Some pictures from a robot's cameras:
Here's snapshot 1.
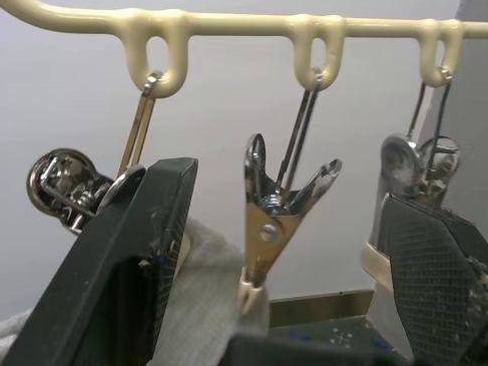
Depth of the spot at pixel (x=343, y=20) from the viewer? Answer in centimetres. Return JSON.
{"result_cm": 15.6}
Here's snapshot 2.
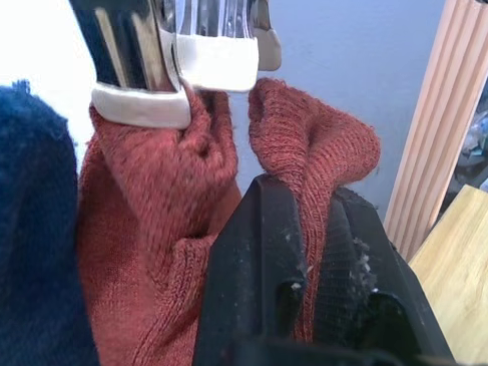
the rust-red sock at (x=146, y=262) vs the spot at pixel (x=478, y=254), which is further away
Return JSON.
{"result": "spot at pixel (x=478, y=254)"}
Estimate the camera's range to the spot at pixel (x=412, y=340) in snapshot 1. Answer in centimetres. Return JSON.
{"result_cm": 8.2}
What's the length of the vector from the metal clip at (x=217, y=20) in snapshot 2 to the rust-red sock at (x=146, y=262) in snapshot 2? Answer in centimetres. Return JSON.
{"result_cm": 6.0}
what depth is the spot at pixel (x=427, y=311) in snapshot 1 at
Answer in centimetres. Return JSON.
{"result_cm": 7.8}
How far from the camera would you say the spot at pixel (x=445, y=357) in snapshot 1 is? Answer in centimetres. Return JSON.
{"result_cm": 7.1}
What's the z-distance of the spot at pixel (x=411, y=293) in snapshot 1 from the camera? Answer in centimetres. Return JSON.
{"result_cm": 8.5}
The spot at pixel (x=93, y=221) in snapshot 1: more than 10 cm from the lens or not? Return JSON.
{"result": false}
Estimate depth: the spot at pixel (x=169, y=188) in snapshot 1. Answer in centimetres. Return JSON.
{"result_cm": 7.9}
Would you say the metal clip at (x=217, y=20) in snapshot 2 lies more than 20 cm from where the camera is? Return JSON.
{"result": false}
